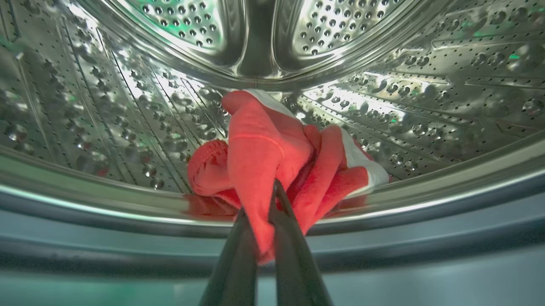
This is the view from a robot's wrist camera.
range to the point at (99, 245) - 102 millimetres
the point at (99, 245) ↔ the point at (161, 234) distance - 29 millimetres
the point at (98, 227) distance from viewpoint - 104 millimetres
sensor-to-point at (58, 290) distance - 86 millimetres
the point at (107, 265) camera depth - 100 millimetres
